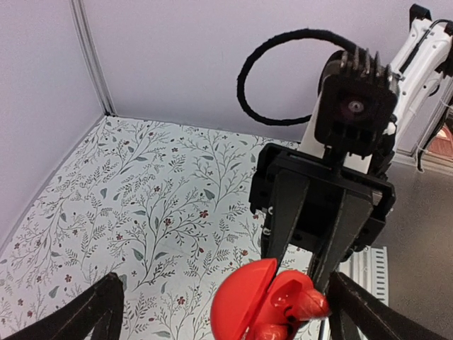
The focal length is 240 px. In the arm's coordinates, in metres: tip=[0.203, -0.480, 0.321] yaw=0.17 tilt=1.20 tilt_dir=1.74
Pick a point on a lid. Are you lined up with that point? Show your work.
Lid: at (238, 297)
Going straight down, the gripper lands at: (225, 289)
Gap right in the image ≈ 0.005 m
Gap up in the image ≈ -0.004 m
Image right, in the arm's axes = (cos(yaw), sin(yaw)) = (cos(0.17), sin(0.17)) = (0.986, 0.169)
Image up, in the arm's axes = (-sin(yaw), cos(yaw)) = (-0.169, 0.986)
Move = gap right * image right + gap up * image up = 0.005 * (0.986, 0.169) + (-0.004) * (-0.169, 0.986) = (0.006, -0.003) m
New position = tip + move = (0.203, -0.480) + (0.006, -0.003) = (0.209, -0.483) m
Distance to move = sqrt(0.006^2 + (-0.003)^2) = 0.007 m
Lined up (within 0.02 m)? 0.007 < 0.02, so yes
